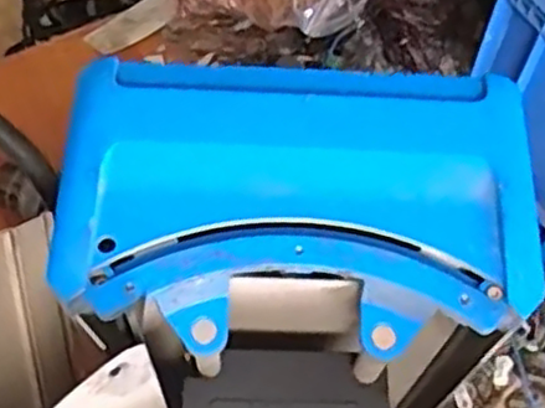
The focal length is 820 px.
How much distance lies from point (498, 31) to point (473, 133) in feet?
0.884

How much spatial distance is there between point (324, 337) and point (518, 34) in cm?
30.7

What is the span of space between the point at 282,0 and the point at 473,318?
43.4 cm

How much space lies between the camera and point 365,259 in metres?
0.367

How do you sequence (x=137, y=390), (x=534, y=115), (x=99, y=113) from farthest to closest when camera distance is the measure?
(x=534, y=115), (x=99, y=113), (x=137, y=390)

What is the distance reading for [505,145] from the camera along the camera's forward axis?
1.285ft

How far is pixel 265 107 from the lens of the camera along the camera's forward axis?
397mm

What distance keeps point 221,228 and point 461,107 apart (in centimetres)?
13.3

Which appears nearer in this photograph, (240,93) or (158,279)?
(158,279)

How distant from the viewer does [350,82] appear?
0.408 m

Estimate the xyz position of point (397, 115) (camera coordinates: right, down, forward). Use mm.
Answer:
(61, -43, 395)

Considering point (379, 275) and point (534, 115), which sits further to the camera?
point (534, 115)

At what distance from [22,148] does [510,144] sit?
0.940 ft

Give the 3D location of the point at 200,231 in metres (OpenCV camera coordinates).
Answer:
(-0.033, 0.012, 0.373)

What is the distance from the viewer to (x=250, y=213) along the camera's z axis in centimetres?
37.8

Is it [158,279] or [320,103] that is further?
[320,103]

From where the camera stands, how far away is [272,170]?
1.261ft

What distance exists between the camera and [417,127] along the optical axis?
39.3 centimetres

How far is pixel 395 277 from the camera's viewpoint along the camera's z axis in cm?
36.5

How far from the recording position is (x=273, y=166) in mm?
384

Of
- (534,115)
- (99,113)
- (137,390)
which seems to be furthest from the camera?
(534,115)

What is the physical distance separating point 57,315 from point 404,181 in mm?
197

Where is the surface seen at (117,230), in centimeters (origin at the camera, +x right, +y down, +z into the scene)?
(-7.0, 1.2, 36.9)
